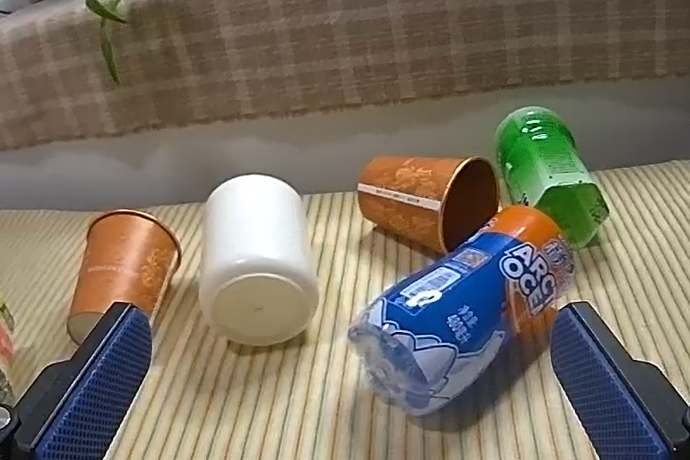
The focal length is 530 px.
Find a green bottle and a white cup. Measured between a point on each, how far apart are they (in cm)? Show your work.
Green bottle: at (545, 175), depth ≈ 34.0 cm
White cup: at (257, 284), depth ≈ 28.3 cm
Difference in the image plane ≈ 19.0 cm
Depth difference = 34.0 − 28.3 = 5.7 cm
Straight-line distance = √(difference in the image plane² + depth difference²) = √(19.0² + 5.7²) = 19.8 cm
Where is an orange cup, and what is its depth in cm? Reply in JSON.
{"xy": [132, 257], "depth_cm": 31.7}
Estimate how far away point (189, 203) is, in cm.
48.3
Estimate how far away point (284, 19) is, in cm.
43.6
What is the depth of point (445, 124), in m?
0.478
